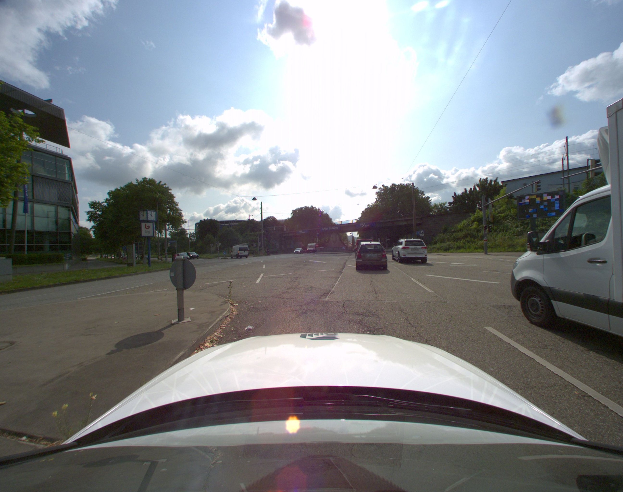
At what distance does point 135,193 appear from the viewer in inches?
1611

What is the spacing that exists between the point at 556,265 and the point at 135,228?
49581mm

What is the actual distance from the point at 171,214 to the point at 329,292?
46862 millimetres

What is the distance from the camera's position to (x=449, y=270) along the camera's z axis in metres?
13.0

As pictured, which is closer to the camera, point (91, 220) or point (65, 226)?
point (65, 226)

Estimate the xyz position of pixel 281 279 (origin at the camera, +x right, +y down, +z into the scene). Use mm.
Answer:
(-1672, 1649, 11288)

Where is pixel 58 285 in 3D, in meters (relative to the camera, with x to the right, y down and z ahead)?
(-14.10, 2.21, 12.74)

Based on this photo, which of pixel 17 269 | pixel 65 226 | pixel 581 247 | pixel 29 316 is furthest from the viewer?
pixel 65 226

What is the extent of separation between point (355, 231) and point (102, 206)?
5883 cm

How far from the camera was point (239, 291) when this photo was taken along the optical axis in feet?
28.2

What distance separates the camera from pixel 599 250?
282 centimetres

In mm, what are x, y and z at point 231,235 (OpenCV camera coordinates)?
(-25226, -2836, 69484)

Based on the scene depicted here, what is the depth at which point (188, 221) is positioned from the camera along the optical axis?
48385 mm

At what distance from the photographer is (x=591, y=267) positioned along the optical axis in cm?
292

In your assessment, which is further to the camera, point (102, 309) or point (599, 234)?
point (102, 309)

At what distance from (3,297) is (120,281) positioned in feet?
13.7

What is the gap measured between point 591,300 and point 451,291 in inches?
189

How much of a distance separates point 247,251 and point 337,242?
24.5 meters

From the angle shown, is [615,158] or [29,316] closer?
[615,158]

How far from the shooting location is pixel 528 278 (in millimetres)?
4216

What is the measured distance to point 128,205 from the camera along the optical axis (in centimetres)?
4176

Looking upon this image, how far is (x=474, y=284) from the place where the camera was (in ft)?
28.7

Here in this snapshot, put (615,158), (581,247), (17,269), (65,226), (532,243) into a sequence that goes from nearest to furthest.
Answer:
(615,158) → (581,247) → (532,243) → (17,269) → (65,226)
